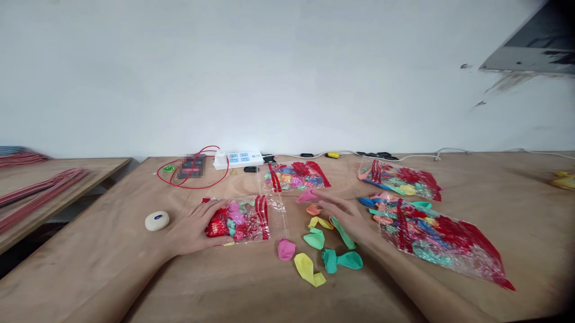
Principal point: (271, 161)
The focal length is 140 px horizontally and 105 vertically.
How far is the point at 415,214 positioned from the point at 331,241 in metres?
0.255

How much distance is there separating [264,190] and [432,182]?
0.566m

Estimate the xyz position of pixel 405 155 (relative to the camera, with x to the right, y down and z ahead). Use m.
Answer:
(0.640, -0.036, 0.680)

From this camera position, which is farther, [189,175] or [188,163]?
[188,163]

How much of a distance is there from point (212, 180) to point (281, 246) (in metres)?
0.341

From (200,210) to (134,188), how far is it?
0.993 feet

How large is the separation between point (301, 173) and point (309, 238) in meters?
0.246

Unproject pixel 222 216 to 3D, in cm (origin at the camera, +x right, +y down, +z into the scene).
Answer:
(-12.0, 18.1, 35.1)

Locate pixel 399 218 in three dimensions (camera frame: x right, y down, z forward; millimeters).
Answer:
(334, 197, 370)

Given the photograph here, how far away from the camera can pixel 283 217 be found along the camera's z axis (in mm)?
387

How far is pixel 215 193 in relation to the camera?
0.456 metres

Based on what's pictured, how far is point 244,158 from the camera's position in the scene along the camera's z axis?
1.886 feet

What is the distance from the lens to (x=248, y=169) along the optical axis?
557mm

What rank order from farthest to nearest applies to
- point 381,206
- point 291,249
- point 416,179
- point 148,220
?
point 416,179 > point 381,206 > point 148,220 > point 291,249

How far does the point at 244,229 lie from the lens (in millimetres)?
329

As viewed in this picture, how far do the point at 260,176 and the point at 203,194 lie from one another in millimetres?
195

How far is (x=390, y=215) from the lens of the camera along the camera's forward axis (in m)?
0.368

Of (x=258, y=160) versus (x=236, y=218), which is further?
(x=258, y=160)

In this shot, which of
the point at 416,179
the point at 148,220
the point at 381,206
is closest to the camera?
the point at 148,220

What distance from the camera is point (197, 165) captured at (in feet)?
1.878

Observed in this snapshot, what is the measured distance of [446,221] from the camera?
36.2 cm

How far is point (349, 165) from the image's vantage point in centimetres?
60.3

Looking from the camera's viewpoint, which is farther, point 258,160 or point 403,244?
point 258,160
